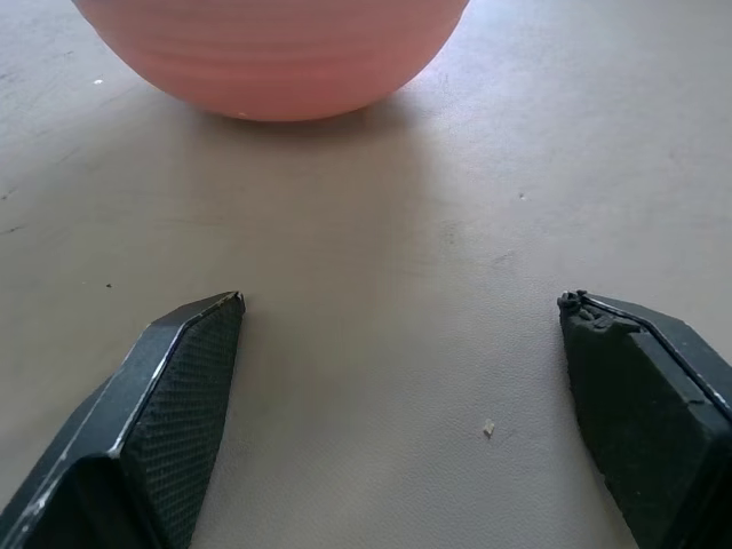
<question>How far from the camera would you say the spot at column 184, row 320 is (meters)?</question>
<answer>Roughly 0.08 meters from the viewpoint.</answer>
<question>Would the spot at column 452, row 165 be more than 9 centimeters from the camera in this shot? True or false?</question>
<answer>True.</answer>
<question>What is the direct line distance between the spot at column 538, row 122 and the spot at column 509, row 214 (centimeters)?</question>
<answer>It's about 4 centimeters.</answer>
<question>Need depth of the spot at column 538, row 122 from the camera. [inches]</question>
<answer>6 inches, roughly.</answer>
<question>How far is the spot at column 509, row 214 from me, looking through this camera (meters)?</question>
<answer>0.12 meters, roughly.</answer>
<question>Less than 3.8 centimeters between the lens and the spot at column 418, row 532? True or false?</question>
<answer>False.</answer>
